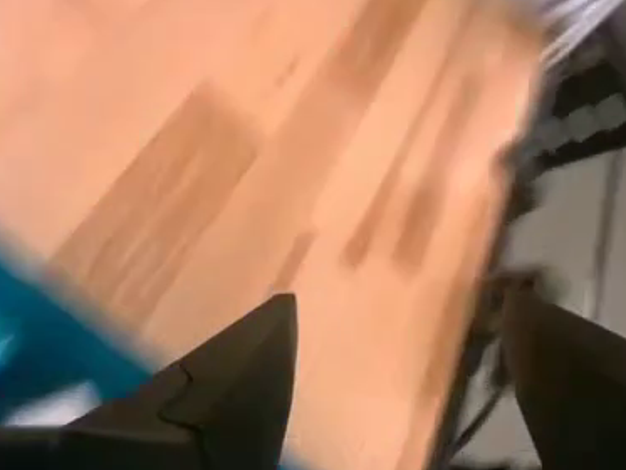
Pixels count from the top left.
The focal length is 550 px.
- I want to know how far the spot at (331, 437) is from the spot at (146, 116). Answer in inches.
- About 7.3in.
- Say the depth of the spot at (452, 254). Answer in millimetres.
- I'd say 376mm.
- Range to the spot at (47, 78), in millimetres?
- Looks like 239mm.
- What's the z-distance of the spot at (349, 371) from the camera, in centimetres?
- 30.3cm or so.
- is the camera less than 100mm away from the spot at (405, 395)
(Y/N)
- N.
